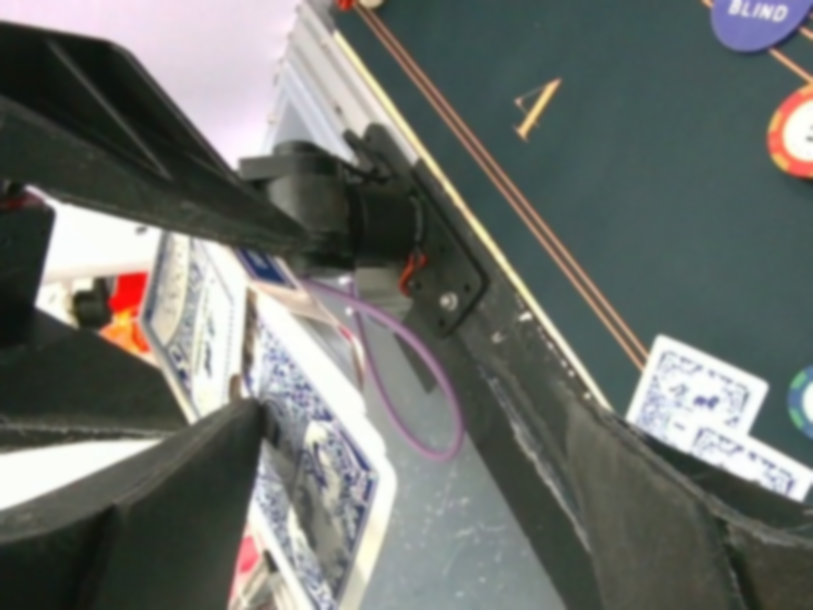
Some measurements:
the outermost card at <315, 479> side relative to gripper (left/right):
left
